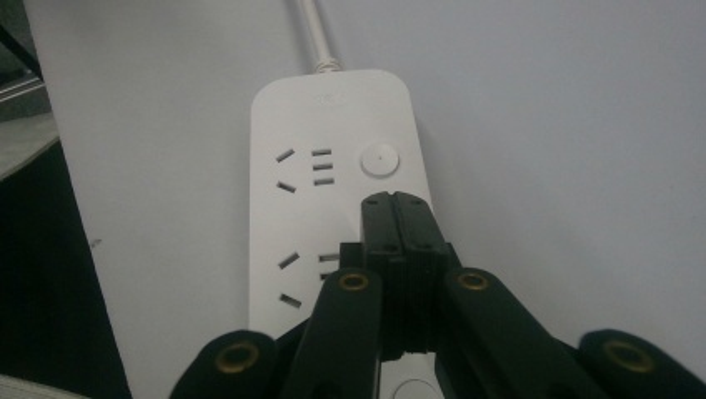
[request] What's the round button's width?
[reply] The breadth of the round button is about 15 millimeters.
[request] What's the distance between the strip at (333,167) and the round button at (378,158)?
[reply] The 3D distance between the strip and the round button comes to 18 millimeters.
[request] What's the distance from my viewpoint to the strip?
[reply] The strip sits 140 millimeters from the camera.
